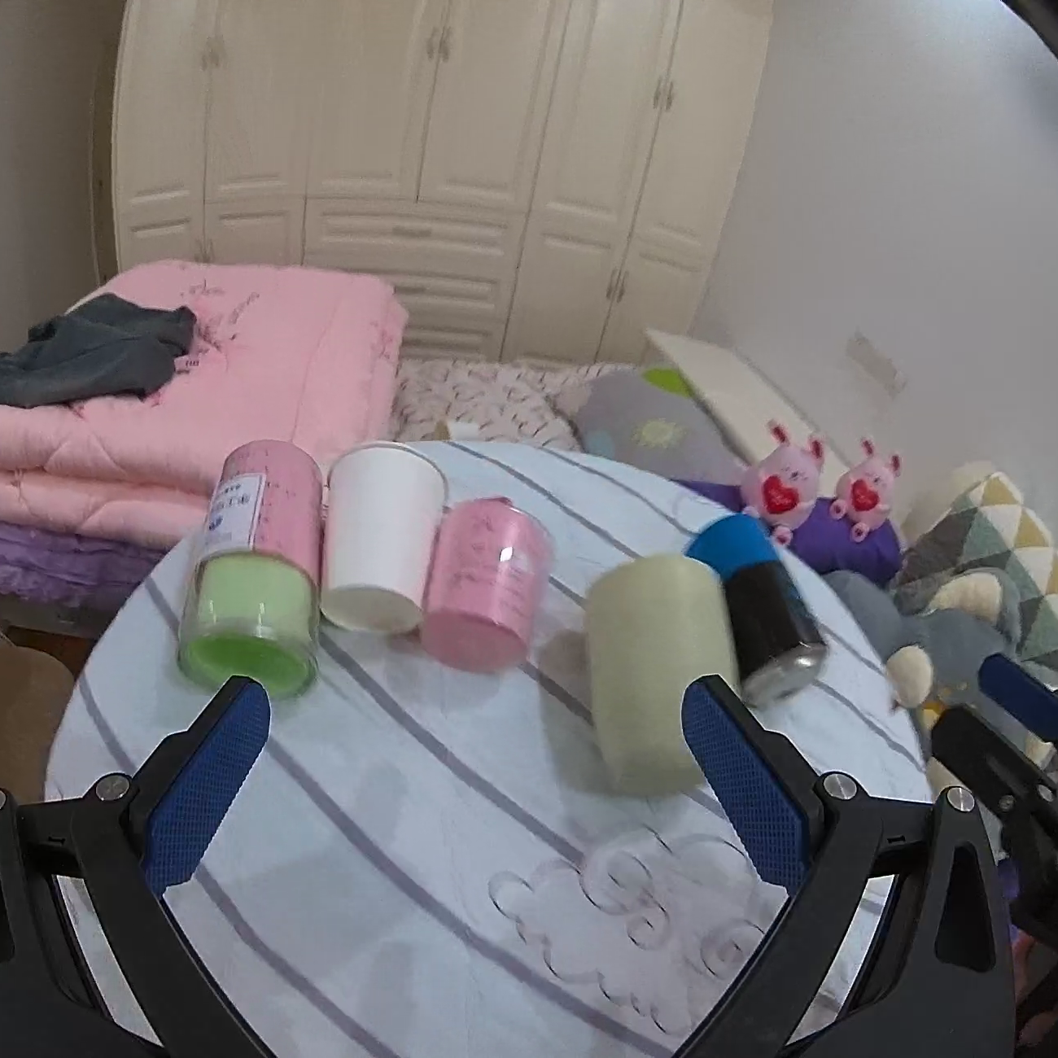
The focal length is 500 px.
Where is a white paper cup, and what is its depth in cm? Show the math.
Pixel: (386, 490)
Endpoints: (371, 630), (392, 443)
Apparent size = √((392 − 371)² + (630 − 443)²) = 188 px
Actual size ≈ 10.5 cm
Depth = focal length × actual size ÷ apparent size = 500 × 10.5 ÷ 188 = 27.9 cm
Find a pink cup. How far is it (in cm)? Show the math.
Pixel: (490, 570)
Endpoints: (466, 670), (505, 499)
Apparent size = √((505 − 466)² + (670 − 499)²) = 175 px
Actual size ≈ 9.2 cm
Depth = focal length × actual size ÷ apparent size = 500 × 9.2 ÷ 175 = 26.3 cm
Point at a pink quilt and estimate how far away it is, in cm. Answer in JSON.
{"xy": [295, 351], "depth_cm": 90.6}
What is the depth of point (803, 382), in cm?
128.3
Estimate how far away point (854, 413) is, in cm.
107.2
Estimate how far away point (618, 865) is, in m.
0.194
